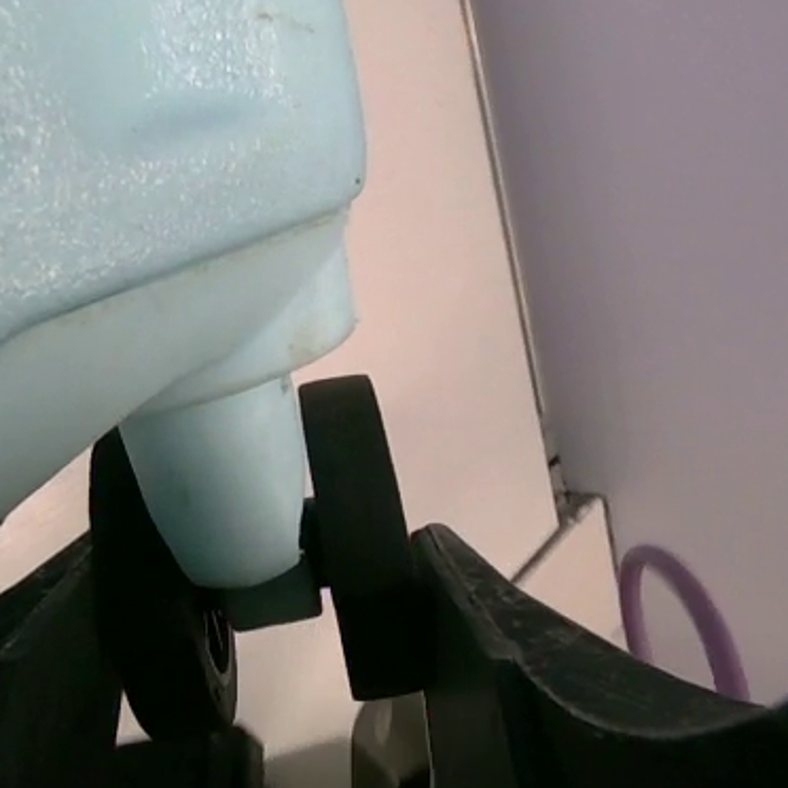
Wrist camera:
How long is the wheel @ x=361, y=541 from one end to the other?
Somewhere around 0.051 m.
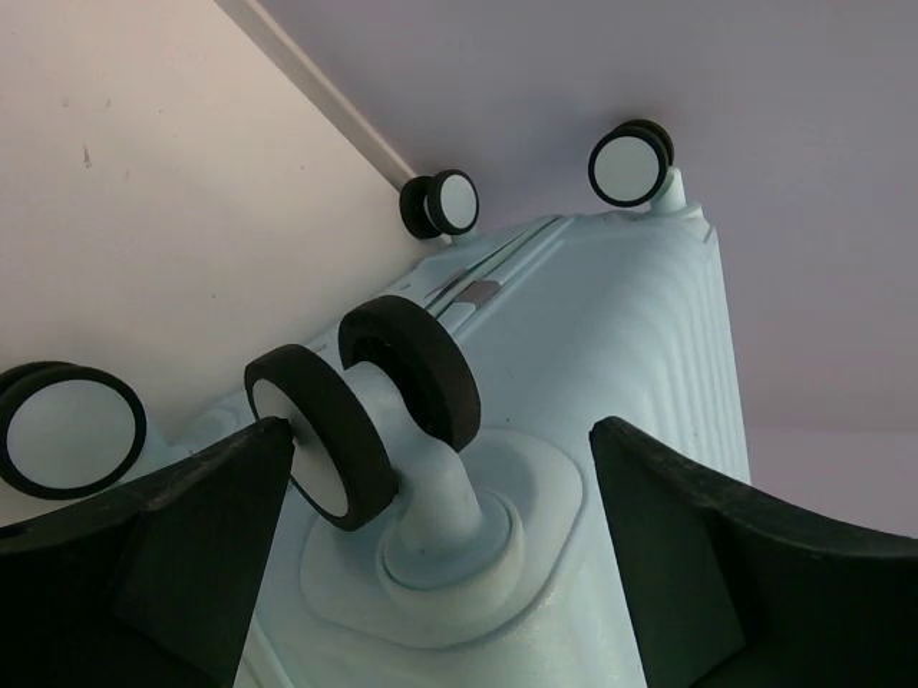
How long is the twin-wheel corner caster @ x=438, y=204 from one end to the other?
Somewhere around 0.068 m.
